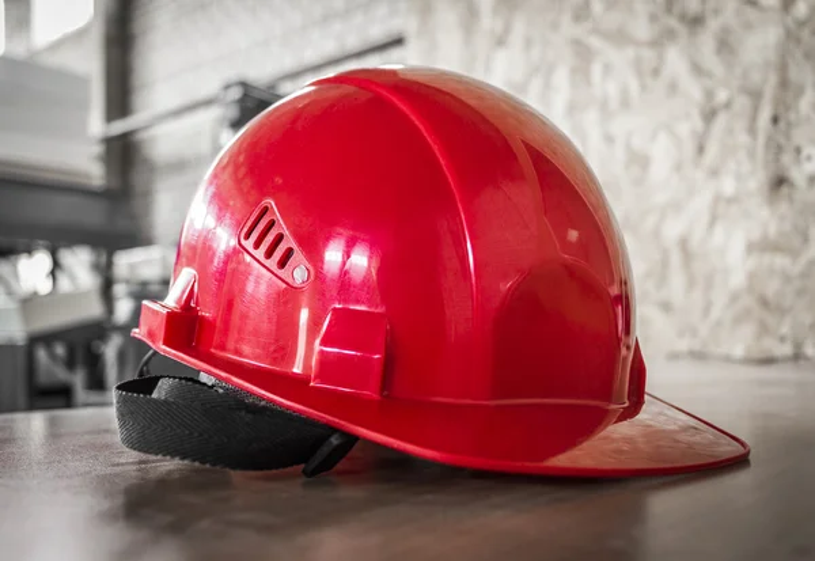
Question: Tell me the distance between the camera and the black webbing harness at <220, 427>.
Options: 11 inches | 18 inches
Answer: 18 inches

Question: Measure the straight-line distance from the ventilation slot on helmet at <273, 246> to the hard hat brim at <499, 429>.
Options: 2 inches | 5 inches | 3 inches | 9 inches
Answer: 5 inches

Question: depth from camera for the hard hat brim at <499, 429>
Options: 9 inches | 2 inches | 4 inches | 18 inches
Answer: 18 inches

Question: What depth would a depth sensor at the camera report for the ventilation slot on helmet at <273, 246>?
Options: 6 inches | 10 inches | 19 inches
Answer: 19 inches

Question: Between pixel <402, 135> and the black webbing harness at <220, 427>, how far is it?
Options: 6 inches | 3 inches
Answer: 6 inches

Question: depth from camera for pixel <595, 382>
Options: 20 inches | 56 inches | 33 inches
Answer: 20 inches

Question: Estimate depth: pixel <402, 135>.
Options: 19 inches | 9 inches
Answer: 19 inches

